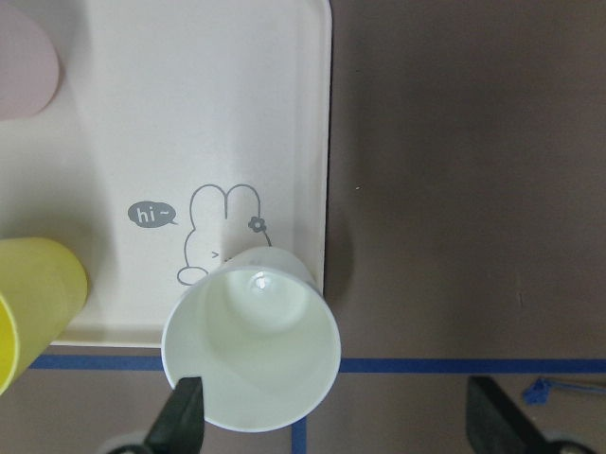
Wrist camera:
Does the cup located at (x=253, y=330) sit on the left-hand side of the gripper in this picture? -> Yes.
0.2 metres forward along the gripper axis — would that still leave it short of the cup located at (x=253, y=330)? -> No.
